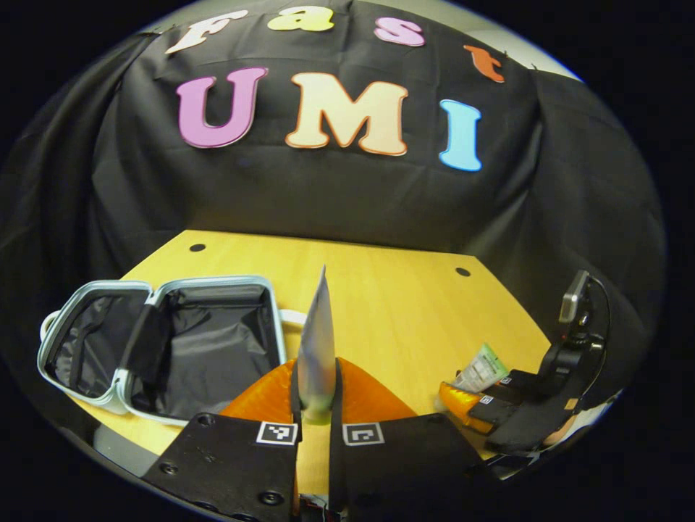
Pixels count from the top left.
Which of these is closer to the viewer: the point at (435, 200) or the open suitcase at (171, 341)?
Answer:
the open suitcase at (171, 341)
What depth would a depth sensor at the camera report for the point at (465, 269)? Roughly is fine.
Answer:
about 28 in
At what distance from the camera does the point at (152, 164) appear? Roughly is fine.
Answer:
about 20 in
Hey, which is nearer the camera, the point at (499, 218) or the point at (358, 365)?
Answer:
the point at (358, 365)
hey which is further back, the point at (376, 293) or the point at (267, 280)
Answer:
the point at (376, 293)
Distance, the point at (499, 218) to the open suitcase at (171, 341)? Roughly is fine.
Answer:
about 41 in
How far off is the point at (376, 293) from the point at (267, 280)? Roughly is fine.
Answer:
about 10 in
